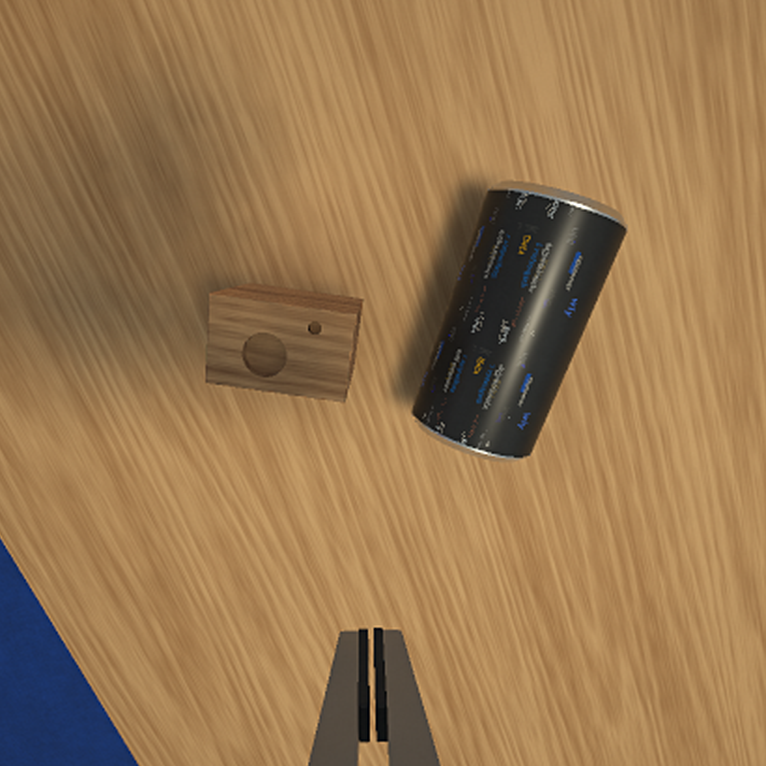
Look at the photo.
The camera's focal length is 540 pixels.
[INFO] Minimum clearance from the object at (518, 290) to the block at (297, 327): 0.036m
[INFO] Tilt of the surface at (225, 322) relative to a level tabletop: 0 degrees
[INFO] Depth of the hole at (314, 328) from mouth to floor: 0.004m
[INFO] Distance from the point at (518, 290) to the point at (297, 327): 0.097m
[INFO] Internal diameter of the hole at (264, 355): 0.020m
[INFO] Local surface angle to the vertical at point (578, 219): 87 degrees
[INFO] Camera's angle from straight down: 14 degrees
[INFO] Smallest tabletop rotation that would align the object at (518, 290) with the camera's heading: 17 degrees
